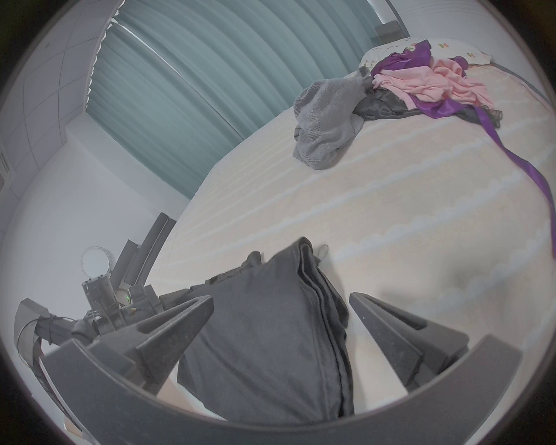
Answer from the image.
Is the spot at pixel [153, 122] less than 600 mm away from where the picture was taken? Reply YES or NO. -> NO.
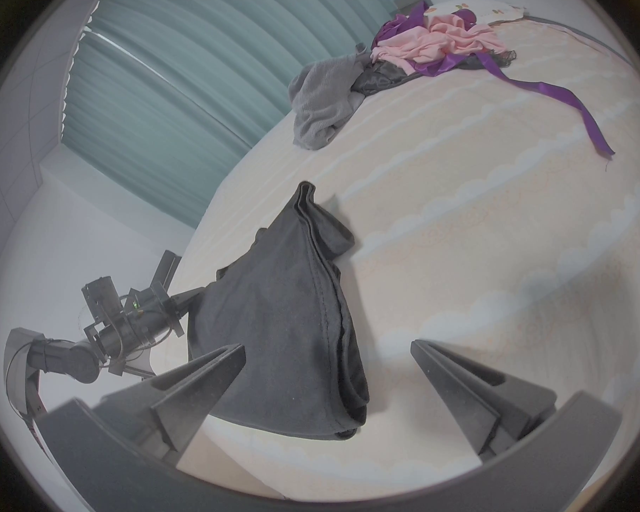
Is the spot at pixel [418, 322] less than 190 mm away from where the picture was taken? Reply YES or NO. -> YES.
